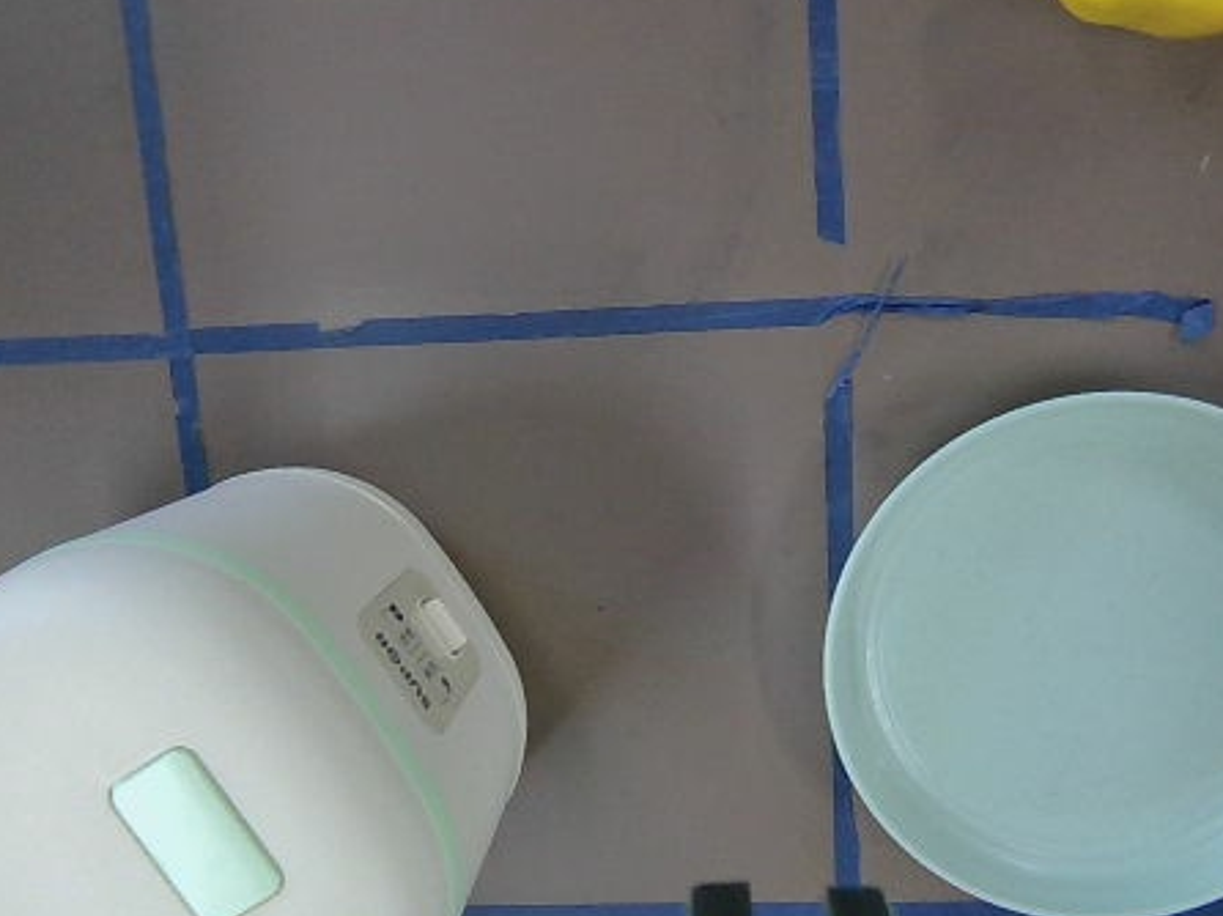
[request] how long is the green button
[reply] I'd put the green button at 4.3 cm.
